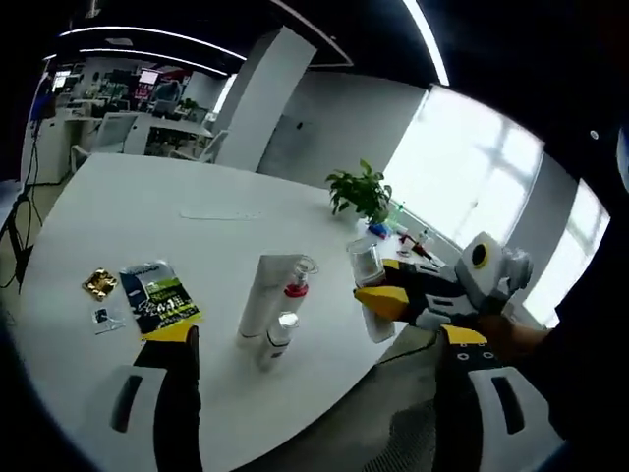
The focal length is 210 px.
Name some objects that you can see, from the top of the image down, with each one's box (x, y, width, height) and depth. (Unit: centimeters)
white office chair: [168, 130, 61, 33]; 176.7 cm
green potted plant: [325, 159, 67, 65]; 106.7 cm
small white bottle: [256, 312, 43, 59]; 24.0 cm

